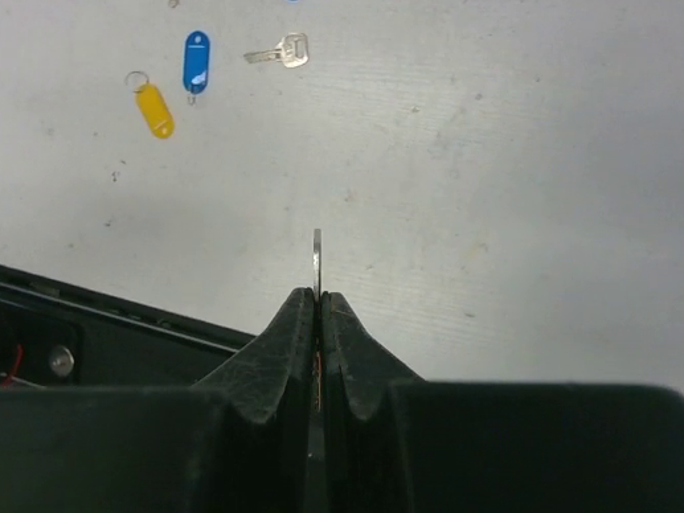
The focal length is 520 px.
Could you tell me how far apart the spot at pixel (659, 216) and the spot at pixel (294, 122) really are, in millimeters? Just the number.
255
Estimate the distance from the camera to the spot at pixel (459, 228). (Unit: millimeters) Just the number.
366
whether the spot at pixel (294, 122) is farther from the viewer than the spot at pixel (344, 385)
(yes/no)
yes
What's nearer the camera in this picture, the spot at pixel (543, 155) or the spot at pixel (228, 191)?
spot at pixel (543, 155)
